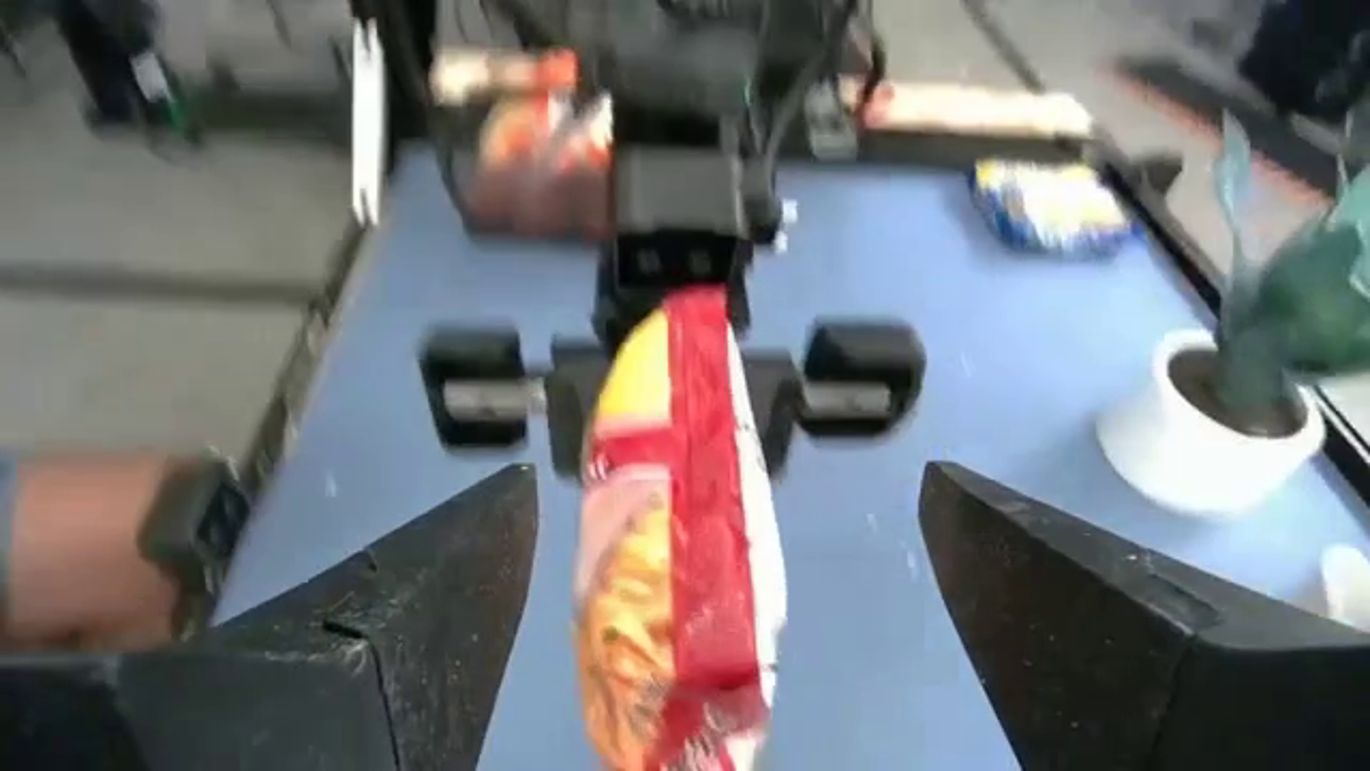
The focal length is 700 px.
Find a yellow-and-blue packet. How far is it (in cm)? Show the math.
Position in the image: (1054, 210)
Edges: (979, 204), (1126, 213)
Apparent span = √((1126 - 979)² + (213 - 204)²) = 147 px
Real span ≈ 12.9 cm
Distance from the camera = focal length · real span / apparent span = 700 · 12.9 / 147 = 61.4 cm
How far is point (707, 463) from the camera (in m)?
0.12
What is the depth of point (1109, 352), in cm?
55.7
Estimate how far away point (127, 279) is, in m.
1.61
